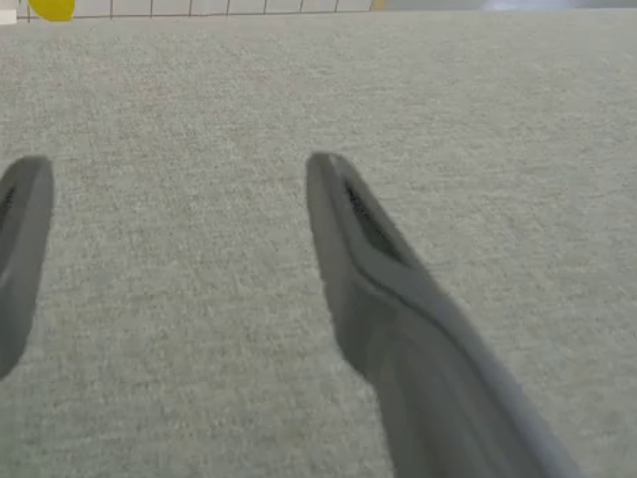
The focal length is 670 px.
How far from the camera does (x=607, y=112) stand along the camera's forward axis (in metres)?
0.249

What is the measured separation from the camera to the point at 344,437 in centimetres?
12.8

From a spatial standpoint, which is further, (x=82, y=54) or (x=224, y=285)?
(x=82, y=54)

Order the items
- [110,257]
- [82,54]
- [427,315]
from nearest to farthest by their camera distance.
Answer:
[427,315]
[110,257]
[82,54]

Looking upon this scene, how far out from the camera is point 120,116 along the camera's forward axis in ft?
0.632

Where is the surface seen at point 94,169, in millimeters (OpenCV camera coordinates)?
(-59, -18, 171)

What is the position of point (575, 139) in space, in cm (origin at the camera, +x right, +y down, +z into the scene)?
(7.8, -3.2, 22.8)

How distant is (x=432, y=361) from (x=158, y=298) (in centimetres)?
7.5

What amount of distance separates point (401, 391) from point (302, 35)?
20.5 centimetres

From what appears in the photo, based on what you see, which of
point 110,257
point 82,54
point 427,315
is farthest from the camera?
point 82,54

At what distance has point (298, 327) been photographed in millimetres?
144

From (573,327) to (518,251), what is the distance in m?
0.023

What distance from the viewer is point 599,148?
0.739 ft

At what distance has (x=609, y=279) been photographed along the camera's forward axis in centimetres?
17.7

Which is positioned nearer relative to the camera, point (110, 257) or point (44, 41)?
point (110, 257)

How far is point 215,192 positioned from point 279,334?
0.046 metres

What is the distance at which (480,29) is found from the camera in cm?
29.6

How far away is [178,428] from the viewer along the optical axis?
0.121 m

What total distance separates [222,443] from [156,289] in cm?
3.7

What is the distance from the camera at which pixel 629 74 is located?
10.94 inches

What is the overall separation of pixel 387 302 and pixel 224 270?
0.229 ft

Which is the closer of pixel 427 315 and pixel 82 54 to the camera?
pixel 427 315

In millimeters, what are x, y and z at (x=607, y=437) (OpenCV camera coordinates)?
(51, 35, 142)
